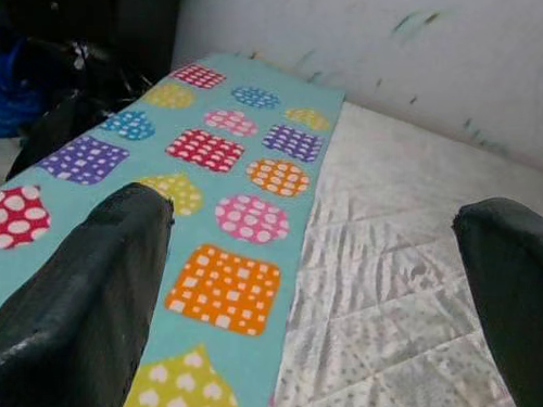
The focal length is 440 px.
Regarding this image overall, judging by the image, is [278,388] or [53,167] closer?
[278,388]

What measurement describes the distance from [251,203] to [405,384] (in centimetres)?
36.0

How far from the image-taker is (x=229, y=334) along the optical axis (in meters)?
0.53

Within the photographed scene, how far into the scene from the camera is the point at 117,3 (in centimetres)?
98.7

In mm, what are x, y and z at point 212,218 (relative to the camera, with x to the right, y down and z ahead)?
(-90, 23, 689)

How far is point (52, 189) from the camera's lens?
2.114ft

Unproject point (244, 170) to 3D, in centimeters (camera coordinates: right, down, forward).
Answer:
(-4.8, -6.1, 82.5)

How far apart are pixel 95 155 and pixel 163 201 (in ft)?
2.30

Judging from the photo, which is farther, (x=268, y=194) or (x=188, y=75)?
(x=188, y=75)

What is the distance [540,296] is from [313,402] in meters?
0.46

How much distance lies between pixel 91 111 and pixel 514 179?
1058 millimetres

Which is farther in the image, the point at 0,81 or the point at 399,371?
the point at 0,81

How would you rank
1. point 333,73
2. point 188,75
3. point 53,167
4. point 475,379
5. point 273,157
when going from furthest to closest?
point 333,73, point 188,75, point 273,157, point 53,167, point 475,379

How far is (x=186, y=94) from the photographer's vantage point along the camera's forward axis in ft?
3.31

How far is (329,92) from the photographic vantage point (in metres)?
1.28

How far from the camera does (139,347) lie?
8.7 cm

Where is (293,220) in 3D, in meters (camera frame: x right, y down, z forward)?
(0.038, 0.029, 0.741)

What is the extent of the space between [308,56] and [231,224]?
773mm

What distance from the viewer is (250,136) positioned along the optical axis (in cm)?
93.6

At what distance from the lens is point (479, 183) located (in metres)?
1.08

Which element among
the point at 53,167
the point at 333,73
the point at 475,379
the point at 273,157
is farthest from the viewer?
the point at 333,73

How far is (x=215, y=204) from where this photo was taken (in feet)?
2.36

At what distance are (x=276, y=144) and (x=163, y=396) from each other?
23.58 inches
